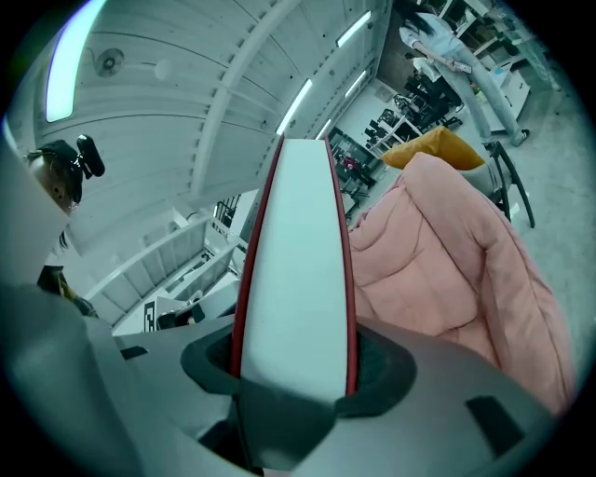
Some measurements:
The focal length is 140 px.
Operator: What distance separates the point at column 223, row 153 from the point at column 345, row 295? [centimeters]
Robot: 288.2 centimeters
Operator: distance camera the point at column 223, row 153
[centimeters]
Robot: 207.4 centimeters
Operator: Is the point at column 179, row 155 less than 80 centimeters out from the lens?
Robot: No
